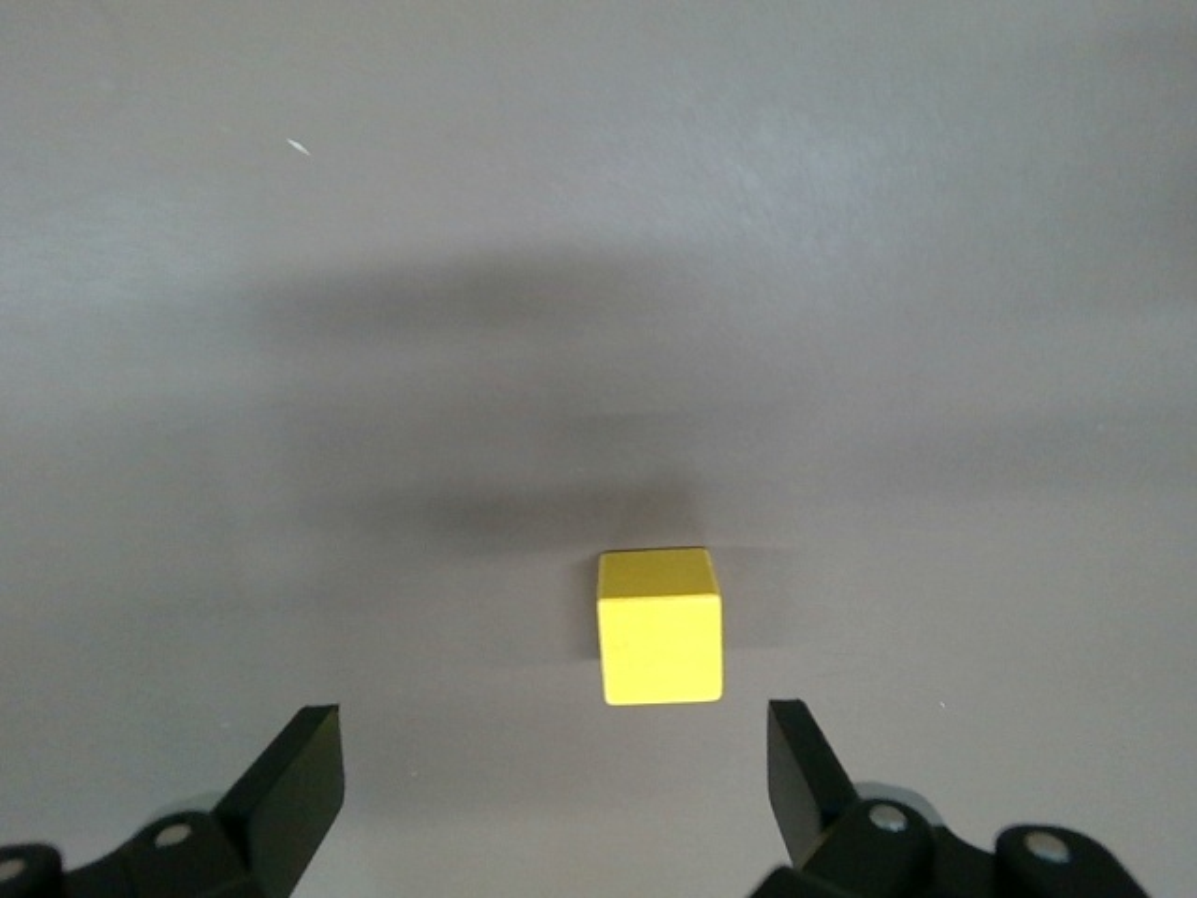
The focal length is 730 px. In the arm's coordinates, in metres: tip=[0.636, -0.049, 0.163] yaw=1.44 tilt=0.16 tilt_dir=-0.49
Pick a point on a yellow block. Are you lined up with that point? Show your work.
Yellow block: at (659, 593)
Where the gripper would land: (594, 489)
Error right in the image: about 0.027 m
Error up in the image: about -0.029 m
Image right, in the arm's axes = (cos(yaw), sin(yaw)) = (cos(1.44), sin(1.44)) = (0.130, 0.991)
Image up, in the arm's axes = (-sin(yaw), cos(yaw)) = (-0.991, 0.130)
Move = error right * image right + error up * image up = 0.027 * (0.130, 0.991) + (-0.029) * (-0.991, 0.130) = (0.032, 0.023) m
Goal = tip + move = (0.636, -0.049) + (0.032, 0.023) = (0.668, -0.026) m
Length of the move = sqrt(0.032^2 + 0.023^2) = 0.039 m
Lined up (within 0.02 m)? 0.039 >= 0.02, so no
